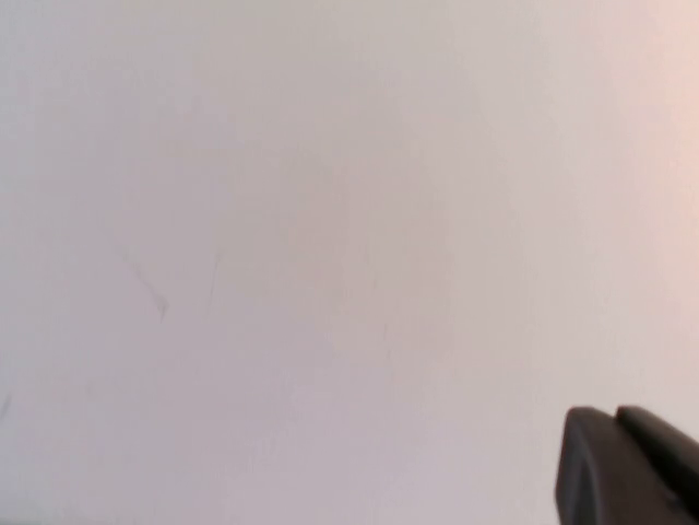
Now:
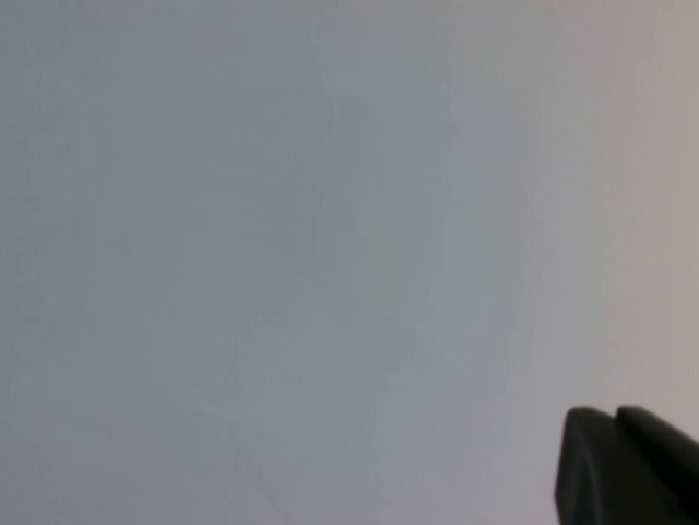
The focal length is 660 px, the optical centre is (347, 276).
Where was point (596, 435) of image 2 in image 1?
on the gripper
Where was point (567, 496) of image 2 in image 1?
on the gripper
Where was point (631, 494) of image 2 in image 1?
on the gripper
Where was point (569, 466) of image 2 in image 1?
on the gripper
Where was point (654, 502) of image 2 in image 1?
on the gripper
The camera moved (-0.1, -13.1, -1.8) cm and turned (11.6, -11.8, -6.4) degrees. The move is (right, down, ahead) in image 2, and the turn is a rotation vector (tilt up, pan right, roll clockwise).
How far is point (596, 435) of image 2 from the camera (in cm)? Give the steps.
Match in image 1: it moves with the camera, so can't triangulate
Depth ≈ 10.2 cm
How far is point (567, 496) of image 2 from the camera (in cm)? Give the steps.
Match in image 1: it moves with the camera, so can't triangulate
Depth ≈ 11.5 cm
